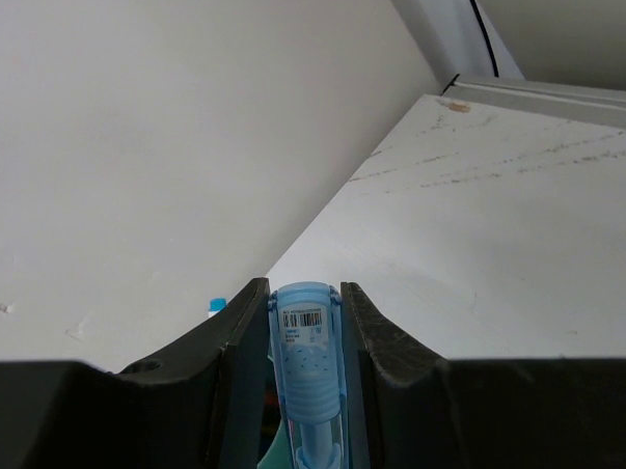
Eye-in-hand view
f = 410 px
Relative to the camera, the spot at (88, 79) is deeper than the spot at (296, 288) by 18.8 cm.
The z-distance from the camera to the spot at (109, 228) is 37.2 cm.
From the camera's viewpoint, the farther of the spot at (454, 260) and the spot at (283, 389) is the spot at (454, 260).
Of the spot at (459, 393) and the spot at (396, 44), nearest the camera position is the spot at (459, 393).
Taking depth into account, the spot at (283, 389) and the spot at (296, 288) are 3.7 cm apart.
